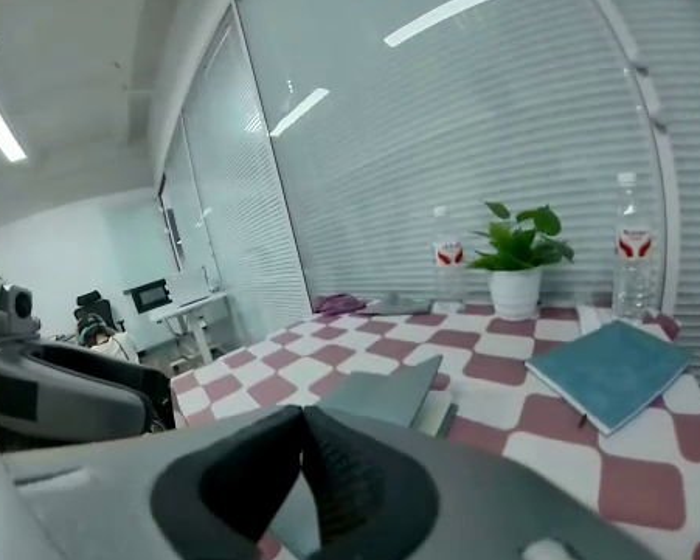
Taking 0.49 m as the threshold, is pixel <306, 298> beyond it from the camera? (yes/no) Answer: Yes
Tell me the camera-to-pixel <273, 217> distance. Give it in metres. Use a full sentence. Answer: The camera sees pixel <273, 217> at a depth of 1.001 m.
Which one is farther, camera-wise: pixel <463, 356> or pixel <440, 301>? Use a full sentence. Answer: Of pixel <463, 356> and pixel <440, 301>, the more distant from the viewpoint is pixel <440, 301>.
